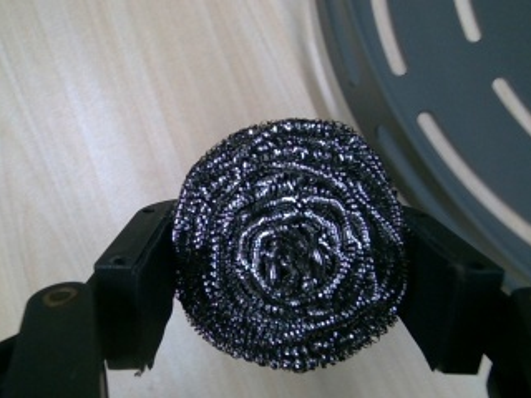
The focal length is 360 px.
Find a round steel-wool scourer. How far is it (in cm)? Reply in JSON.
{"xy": [289, 228], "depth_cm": 7.6}
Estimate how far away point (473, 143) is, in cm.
17.4
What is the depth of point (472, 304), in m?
0.066
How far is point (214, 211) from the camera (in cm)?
7.9
